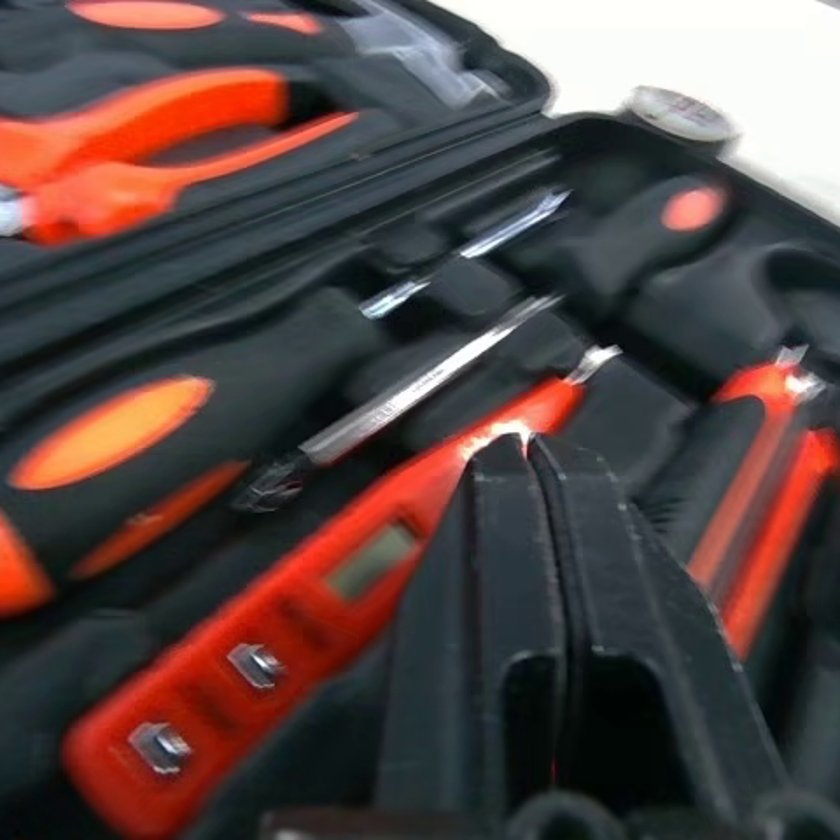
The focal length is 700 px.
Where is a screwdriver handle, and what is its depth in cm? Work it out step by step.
Pixel: (104, 476)
Edges: (107, 387), (183, 520)
Apparent span = √((183 − 107)² + (520 − 387)²) = 153 px
Physical span ≈ 2.5 cm
Distance from the camera = focal length × physical span ÷ apparent span = 700 × 2.5 ÷ 153 = 11.4 cm
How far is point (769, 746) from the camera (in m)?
0.056
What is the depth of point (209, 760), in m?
0.085
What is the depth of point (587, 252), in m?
0.173
